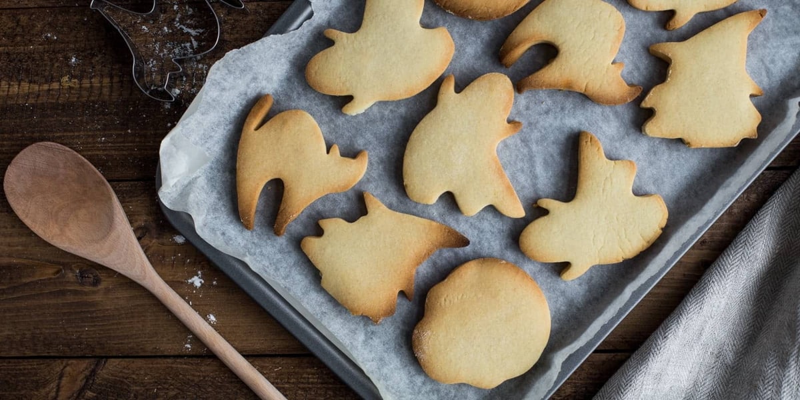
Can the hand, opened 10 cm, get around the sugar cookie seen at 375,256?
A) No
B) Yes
B

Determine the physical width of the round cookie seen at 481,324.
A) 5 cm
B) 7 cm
B

